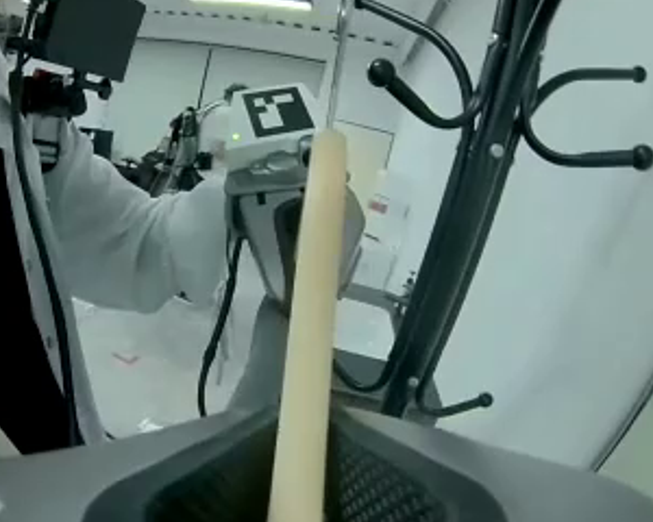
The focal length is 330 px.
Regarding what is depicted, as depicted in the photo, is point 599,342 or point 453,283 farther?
point 599,342

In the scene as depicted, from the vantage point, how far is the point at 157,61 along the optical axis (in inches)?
161.22

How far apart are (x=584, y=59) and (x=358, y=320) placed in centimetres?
109.9

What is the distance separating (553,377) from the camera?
0.531 m

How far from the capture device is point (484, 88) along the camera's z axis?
260 millimetres

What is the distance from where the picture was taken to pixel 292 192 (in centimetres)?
25.7

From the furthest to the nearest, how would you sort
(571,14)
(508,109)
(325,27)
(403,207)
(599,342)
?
1. (325,27)
2. (403,207)
3. (571,14)
4. (599,342)
5. (508,109)

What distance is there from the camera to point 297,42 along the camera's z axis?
3939 mm

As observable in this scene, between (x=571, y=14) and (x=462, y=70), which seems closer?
(x=462, y=70)

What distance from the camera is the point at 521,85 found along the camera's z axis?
0.795 ft

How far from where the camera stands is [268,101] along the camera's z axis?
0.286m

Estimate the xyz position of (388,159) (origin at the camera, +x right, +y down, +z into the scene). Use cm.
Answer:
(79.6, -129.2, 405.1)

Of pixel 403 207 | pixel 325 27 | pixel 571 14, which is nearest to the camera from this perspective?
pixel 571 14

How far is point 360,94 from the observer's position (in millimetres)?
4031

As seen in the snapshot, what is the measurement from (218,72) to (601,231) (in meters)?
4.968

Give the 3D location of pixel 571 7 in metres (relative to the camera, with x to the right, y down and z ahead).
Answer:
(0.660, -0.671, 0.623)

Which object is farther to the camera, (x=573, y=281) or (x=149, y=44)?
(x=149, y=44)

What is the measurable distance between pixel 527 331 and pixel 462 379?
0.963 ft

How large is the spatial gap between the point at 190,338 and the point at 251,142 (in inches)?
80.47

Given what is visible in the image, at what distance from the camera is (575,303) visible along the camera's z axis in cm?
52.9

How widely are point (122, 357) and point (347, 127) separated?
11.917ft

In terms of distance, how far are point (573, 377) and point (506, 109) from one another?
0.488 meters

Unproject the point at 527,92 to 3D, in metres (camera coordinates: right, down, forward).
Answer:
(0.179, -0.148, 0.245)
